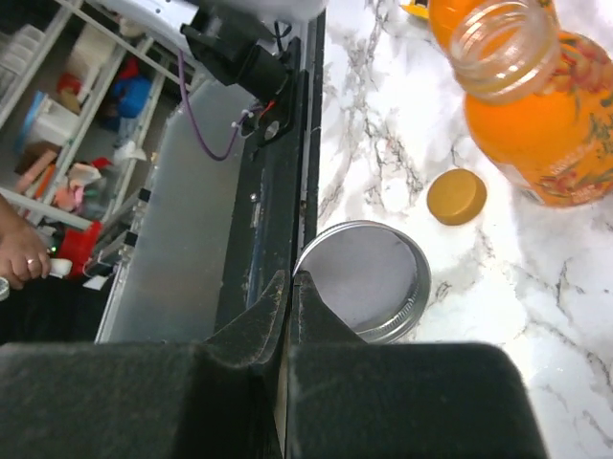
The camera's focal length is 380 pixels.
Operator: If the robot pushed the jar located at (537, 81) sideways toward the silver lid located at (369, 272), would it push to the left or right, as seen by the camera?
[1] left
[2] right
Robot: 1
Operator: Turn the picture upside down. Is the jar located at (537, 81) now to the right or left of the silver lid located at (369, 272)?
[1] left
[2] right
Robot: 1
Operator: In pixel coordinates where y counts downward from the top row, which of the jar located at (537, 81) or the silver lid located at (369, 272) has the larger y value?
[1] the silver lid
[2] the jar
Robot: 1
